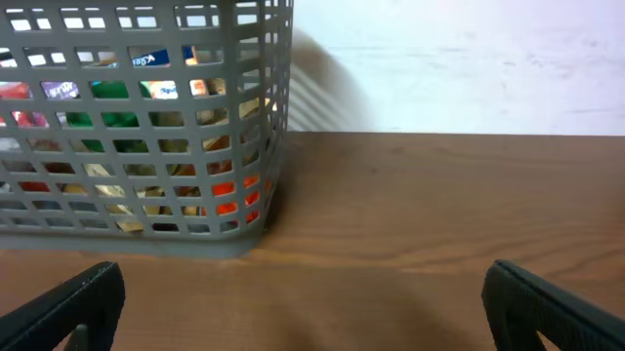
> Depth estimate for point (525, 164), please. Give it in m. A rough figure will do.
approximately 0.49 m
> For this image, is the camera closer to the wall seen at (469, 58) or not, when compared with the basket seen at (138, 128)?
no
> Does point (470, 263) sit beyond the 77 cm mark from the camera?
no
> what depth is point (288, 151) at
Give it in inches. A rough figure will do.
approximately 22 in
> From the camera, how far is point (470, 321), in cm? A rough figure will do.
approximately 27 cm
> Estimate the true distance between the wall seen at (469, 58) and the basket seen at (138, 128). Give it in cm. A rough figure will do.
approximately 52 cm
